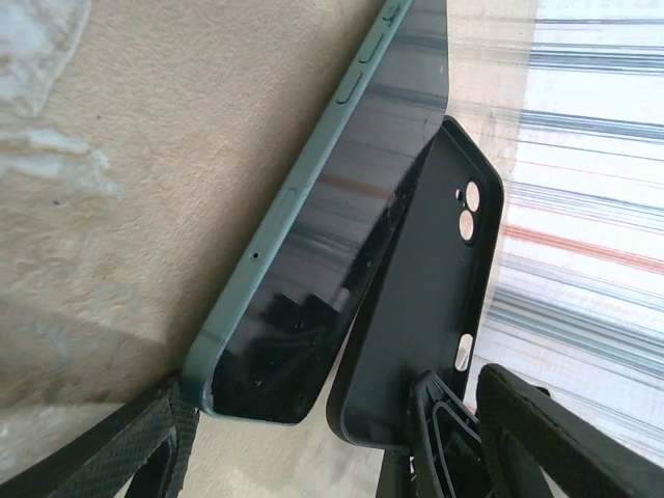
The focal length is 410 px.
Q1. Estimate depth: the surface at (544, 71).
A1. 40.8 centimetres

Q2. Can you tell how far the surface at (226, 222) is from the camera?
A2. 9.3 centimetres

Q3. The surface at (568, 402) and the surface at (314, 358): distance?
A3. 89.4 centimetres

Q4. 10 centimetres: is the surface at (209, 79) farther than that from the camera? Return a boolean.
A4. false

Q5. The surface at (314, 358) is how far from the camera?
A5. 12.2 centimetres

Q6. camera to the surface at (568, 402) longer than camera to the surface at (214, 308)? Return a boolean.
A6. true

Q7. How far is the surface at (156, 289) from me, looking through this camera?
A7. 8.1 centimetres

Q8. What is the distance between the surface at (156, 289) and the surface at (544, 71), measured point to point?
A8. 45.6 centimetres

